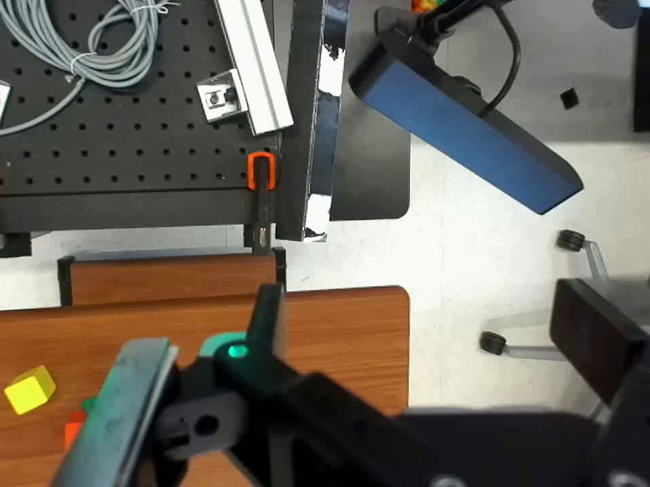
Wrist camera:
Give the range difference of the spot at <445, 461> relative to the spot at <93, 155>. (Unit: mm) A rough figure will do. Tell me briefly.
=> Close to -414 millimeters.
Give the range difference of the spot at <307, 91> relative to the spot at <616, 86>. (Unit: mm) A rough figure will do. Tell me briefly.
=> Close to -902 millimeters.
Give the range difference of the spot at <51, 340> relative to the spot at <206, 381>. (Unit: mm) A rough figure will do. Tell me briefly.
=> Close to 389 millimeters.
